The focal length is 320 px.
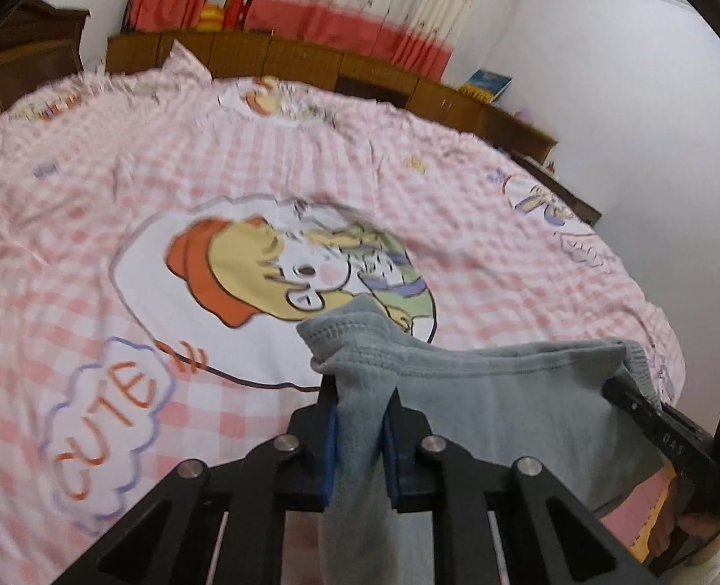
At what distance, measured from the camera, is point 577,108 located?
5.055 ft

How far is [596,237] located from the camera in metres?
0.58

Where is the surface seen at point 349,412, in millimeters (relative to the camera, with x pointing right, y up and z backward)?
(-3, -39, -97)

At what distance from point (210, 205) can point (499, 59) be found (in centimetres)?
306.8

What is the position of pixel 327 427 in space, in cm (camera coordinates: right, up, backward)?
(-0.9, -4.0, -8.6)

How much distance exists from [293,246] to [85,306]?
0.20 meters

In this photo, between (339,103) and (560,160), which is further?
(560,160)

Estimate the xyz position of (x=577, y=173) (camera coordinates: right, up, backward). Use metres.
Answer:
(1.462, 0.809, -1.630)

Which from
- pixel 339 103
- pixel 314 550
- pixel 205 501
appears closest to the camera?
pixel 205 501

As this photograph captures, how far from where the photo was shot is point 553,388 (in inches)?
8.99

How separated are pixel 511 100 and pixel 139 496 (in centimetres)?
295.2

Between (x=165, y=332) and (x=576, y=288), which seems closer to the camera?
(x=165, y=332)

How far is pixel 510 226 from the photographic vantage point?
0.55m

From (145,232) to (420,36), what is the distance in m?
2.77

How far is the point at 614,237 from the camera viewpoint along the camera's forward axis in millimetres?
1419

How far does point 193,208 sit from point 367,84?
7.037ft

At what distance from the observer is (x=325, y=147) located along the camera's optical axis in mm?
524

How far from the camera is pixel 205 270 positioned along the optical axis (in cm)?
25.3

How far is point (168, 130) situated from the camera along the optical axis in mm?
422

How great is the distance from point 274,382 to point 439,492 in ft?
0.50

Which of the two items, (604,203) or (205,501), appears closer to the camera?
(205,501)

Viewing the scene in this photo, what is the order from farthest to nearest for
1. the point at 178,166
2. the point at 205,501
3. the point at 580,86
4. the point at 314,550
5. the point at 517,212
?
the point at 580,86, the point at 517,212, the point at 178,166, the point at 314,550, the point at 205,501

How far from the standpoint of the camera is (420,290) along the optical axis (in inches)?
13.57
